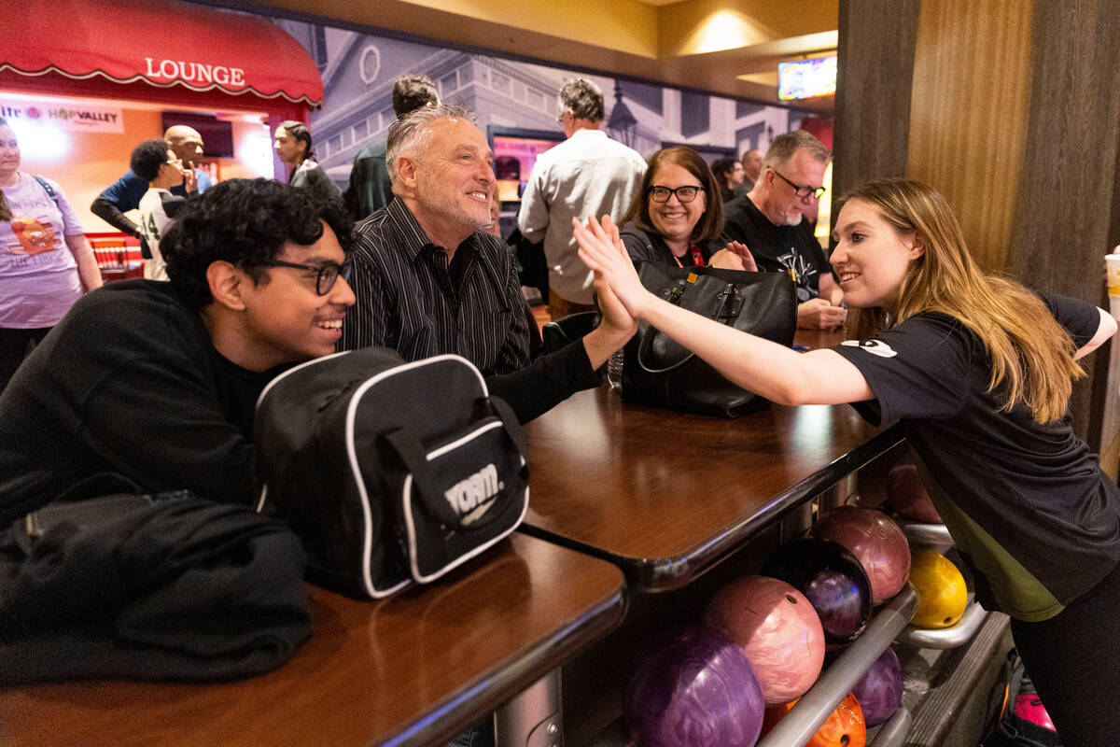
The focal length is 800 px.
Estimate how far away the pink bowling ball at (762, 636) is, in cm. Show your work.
Edges: (733, 581), (810, 688)
Real span ≈ 25.6 cm
Span in the image = √((810 - 733)² + (688 - 581)²) = 132 px
Depth = focal length × real span / span in the image = 800 × 25.6 / 132 = 155.2 cm
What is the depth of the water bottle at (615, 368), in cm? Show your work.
Edges: (619, 349), (615, 391)
Real span ≈ 10.8 cm
Span in the image = √((619 - 615)² + (391 - 349)²) = 42 px
Depth = focal length × real span / span in the image = 800 × 10.8 / 42 = 205.7 cm
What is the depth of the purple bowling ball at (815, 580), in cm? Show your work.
Edges: (784, 543), (863, 629)
Real span ≈ 25.3 cm
Span in the image = √((863 - 784)² + (629 - 543)²) = 117 px
Depth = focal length × real span / span in the image = 800 × 25.3 / 117 = 173.0 cm
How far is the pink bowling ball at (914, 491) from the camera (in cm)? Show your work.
Edges: (896, 465), (924, 524)
Real span ≈ 19.3 cm
Span in the image = √((924 - 896)² + (524 - 465)²) = 65 px
Depth = focal length × real span / span in the image = 800 × 19.3 / 65 = 237.5 cm
